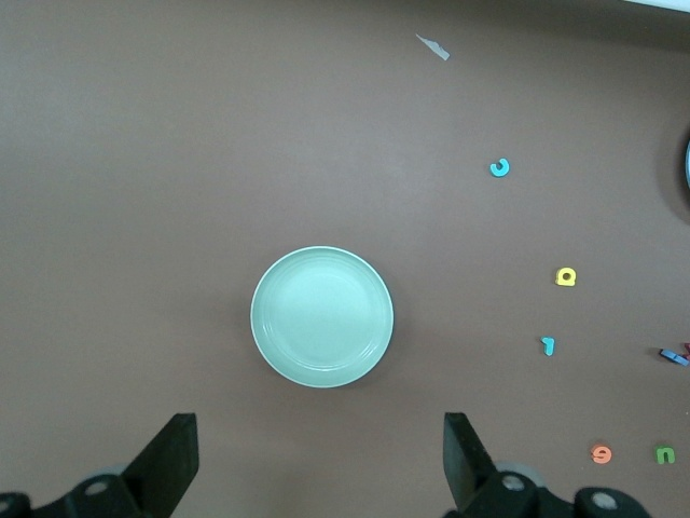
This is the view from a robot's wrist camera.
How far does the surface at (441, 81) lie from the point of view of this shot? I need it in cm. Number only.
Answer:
56.6
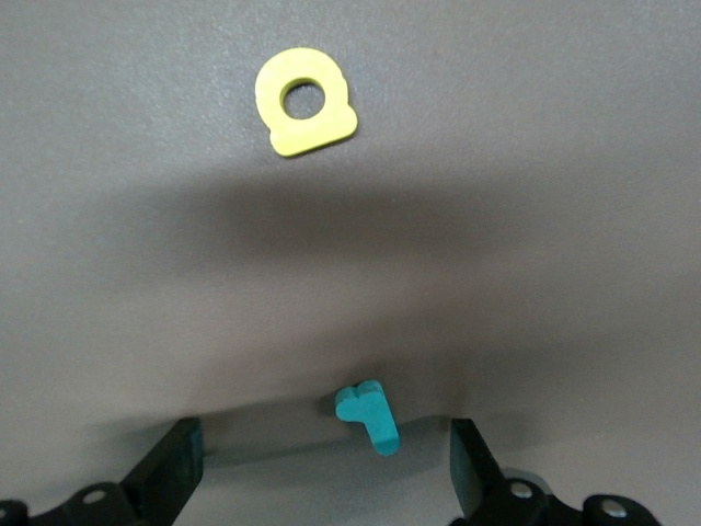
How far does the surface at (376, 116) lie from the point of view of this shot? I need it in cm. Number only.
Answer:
12.2
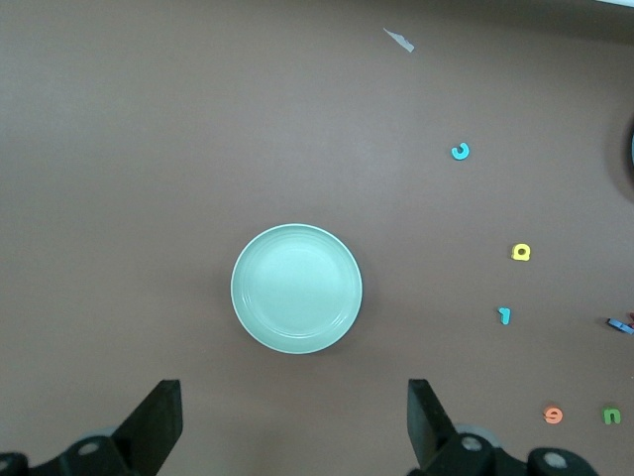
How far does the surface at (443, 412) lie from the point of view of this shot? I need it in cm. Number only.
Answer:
12.3
